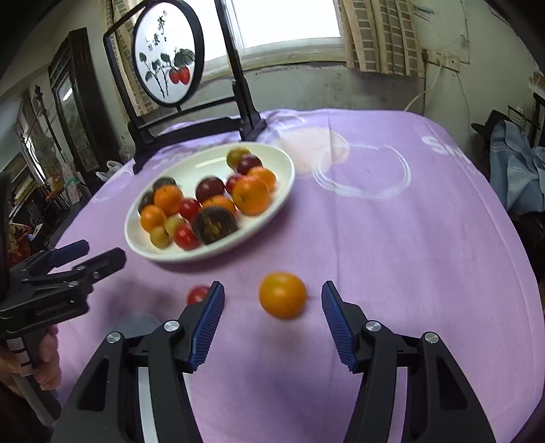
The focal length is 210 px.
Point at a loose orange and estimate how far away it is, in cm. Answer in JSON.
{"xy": [282, 294], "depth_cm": 15.2}
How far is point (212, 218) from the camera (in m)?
0.194
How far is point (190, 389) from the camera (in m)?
0.130
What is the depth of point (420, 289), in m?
0.149
